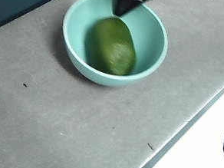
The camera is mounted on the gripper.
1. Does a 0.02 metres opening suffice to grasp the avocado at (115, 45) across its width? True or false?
False
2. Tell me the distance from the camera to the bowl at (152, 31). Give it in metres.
0.431
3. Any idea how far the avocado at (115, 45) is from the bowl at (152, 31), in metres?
0.061
